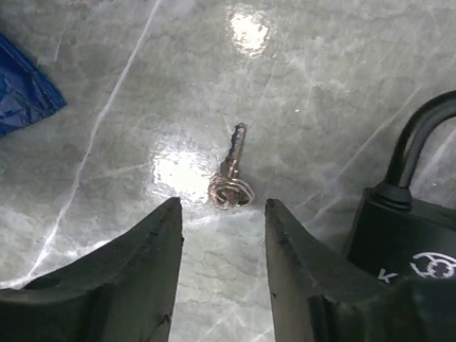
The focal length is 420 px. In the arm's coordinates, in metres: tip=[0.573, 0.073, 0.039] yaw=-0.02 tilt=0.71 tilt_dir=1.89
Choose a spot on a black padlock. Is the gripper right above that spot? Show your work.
Black padlock: at (404, 236)
Where the gripper would land: (237, 192)
Offset right in the image ≈ 0.061 m
Offset up in the image ≈ -0.003 m
Image right, in the arm's axes = (cos(yaw), sin(yaw)) = (cos(-0.02), sin(-0.02)) = (1.000, -0.020)
Image up, in the arm's axes = (-sin(yaw), cos(yaw)) = (0.020, 1.000)
Move = offset right × image right + offset up × image up = 0.061 × (1.000, -0.020) + (-0.003) × (0.020, 1.000) = (0.061, -0.004) m
Target = tip + move = (0.573, 0.073) + (0.061, -0.004) = (0.634, 0.069) m
Distance to move = √(0.061² + (-0.004)²) = 0.061 m
Lined up (within 0.02 m)? 0.061 ≥ 0.02, so no
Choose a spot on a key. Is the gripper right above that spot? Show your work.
Key: at (228, 192)
Where the gripper would land: (237, 192)
Offset right in the image ≈ -0.004 m
Offset up in the image ≈ -0.001 m
Image right, in the arm's axes = (cos(yaw), sin(yaw)) = (cos(-0.02), sin(-0.02)) = (1.000, -0.020)
Image up, in the arm's axes = (-sin(yaw), cos(yaw)) = (0.020, 1.000)
Move = offset right × image right + offset up × image up = -0.004 × (1.000, -0.020) + (-0.001) × (0.020, 1.000) = (-0.004, -0.001) m
Target = tip + move = (0.573, 0.073) + (-0.004, -0.001) = (0.569, 0.072) m
Distance to move = √((-0.004)² + (-0.001)²) = 0.004 m
Lined up (within 0.02 m)? 0.004 < 0.02, so yes
